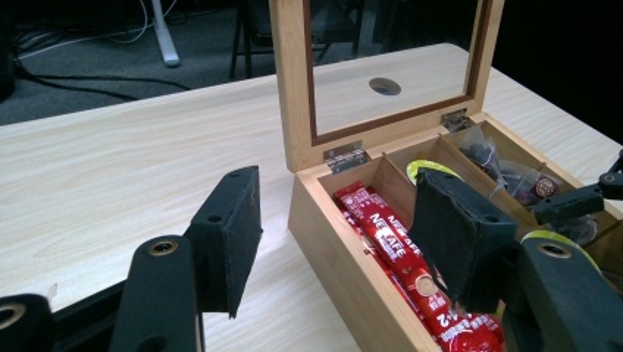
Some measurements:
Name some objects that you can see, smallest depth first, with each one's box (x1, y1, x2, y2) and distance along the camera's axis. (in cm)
1. black chair: [229, 0, 363, 79], 21.7 cm
2. yellow round packet: [407, 160, 463, 186], 26.5 cm
3. wooden box: [270, 0, 623, 351], 27.0 cm
4. clear plastic packet: [458, 126, 507, 197], 29.3 cm

